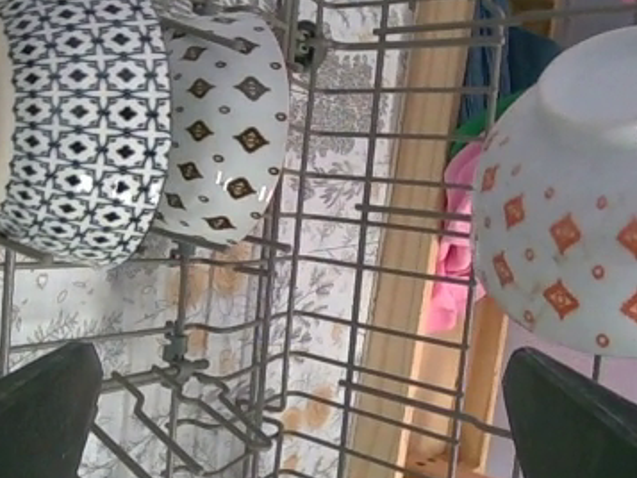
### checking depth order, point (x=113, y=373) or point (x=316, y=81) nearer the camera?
point (x=113, y=373)

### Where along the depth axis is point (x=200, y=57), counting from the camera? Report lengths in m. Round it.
0.30 meters

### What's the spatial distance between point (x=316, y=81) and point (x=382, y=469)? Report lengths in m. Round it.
0.35 meters

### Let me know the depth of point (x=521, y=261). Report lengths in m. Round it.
0.22 meters

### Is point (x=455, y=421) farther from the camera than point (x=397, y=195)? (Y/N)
N

